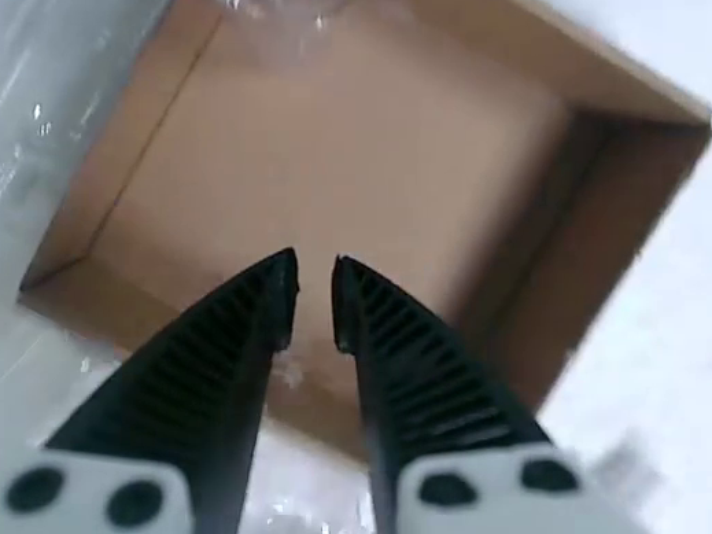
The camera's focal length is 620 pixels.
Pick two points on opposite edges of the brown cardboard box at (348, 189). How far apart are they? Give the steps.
Actual size ≈ 16.5 cm
Edges: (136, 67), (586, 326)
Apparent size = sqrt((586 - 136)^2 + (326 - 67)^2) = 519 px
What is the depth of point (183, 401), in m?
0.09
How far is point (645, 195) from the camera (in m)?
0.21
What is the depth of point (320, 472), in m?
0.24
